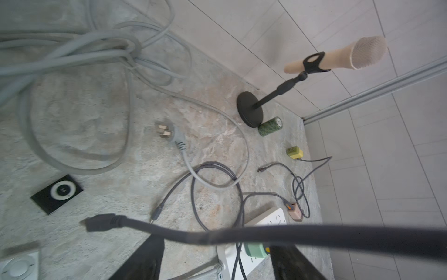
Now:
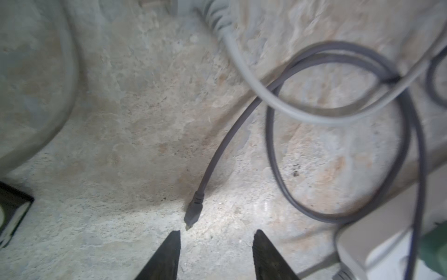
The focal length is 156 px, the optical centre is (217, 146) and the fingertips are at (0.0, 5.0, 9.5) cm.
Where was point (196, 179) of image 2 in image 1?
[159, 200]
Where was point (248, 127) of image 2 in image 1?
[184, 183]
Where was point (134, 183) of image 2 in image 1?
[132, 195]
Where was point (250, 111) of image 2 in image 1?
[186, 177]
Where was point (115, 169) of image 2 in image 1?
[126, 186]
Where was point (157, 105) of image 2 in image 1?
[152, 166]
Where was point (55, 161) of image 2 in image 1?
[102, 176]
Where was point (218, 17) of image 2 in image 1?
[182, 146]
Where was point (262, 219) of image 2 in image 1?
[184, 228]
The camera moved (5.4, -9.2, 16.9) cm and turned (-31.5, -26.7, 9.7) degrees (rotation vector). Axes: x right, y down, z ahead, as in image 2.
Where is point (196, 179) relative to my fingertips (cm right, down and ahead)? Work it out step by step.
In image 1: (159, 200)
Lens distortion: small, but non-square pixels can throw off triangulation
Depth by eye ≈ 11.9 cm
Right of the camera = (x − centre x) × depth / focal length = (196 − 217) × 11.9 / 156 = -1.6 cm
Down from the camera = (y − centre y) × depth / focal length = (179 − 146) × 11.9 / 156 = 2.5 cm
From the fingertips = (right, down, depth) − fingertips = (-1.6, 2.5, 11.9) − (0.0, 5.0, 9.5) = (-1.6, -2.5, 2.4) cm
Would closing now pinch that exact spot? no
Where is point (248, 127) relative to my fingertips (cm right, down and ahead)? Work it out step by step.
In image 1: (184, 183)
Lens distortion: small, but non-square pixels can throw off triangulation
Depth by eye ≈ 12.1 cm
Right of the camera = (x − centre x) × depth / focal length = (248 − 217) × 12.1 / 156 = 2.4 cm
Down from the camera = (y − centre y) × depth / focal length = (127 − 146) × 12.1 / 156 = -1.5 cm
From the fingertips = (right, down, depth) − fingertips = (2.4, -1.5, 12.1) − (0.0, 5.0, 9.5) = (2.4, -6.5, 2.6) cm
Would closing now pinch that exact spot? no
